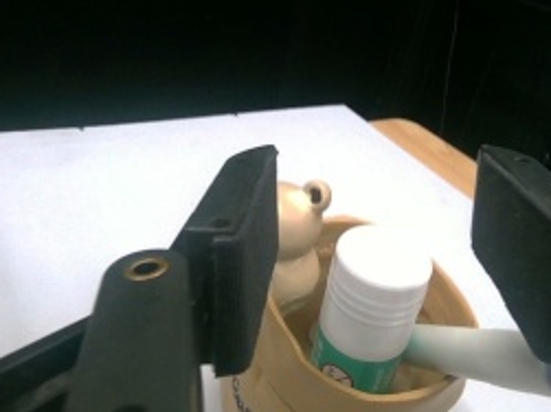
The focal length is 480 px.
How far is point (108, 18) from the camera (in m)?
0.951
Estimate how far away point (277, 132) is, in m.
0.419
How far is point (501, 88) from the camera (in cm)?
136.4
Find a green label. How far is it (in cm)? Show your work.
Position in the image: (361, 375)
Edges: (312, 350), (390, 378)
Size in pixels = √((390 − 312)² + (378 − 350)²) = 83 px
Real size ≈ 2.3 cm
Depth = focal length × real size ÷ size in pixels = 480 × 2.3 ÷ 83 = 13.3 cm
